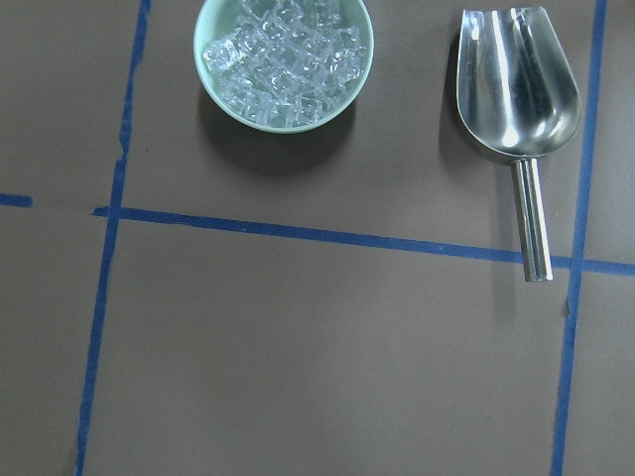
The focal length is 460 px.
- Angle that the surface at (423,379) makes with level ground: 0°
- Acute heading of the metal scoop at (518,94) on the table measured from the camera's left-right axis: 83°
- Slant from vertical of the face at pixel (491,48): 82°
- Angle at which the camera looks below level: 88°
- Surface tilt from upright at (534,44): 70°
